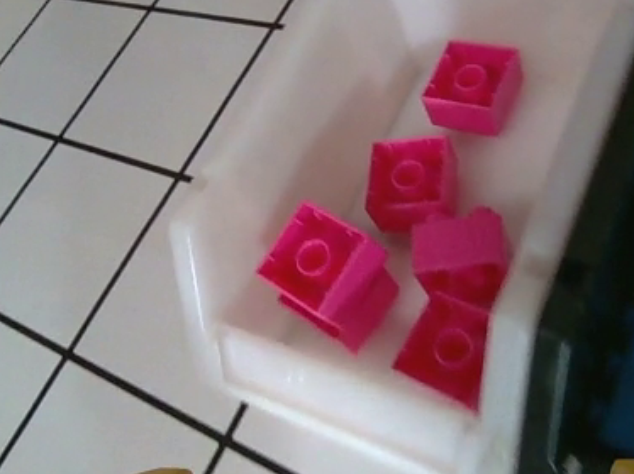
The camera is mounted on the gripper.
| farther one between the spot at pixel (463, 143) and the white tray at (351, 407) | spot at pixel (463, 143) |
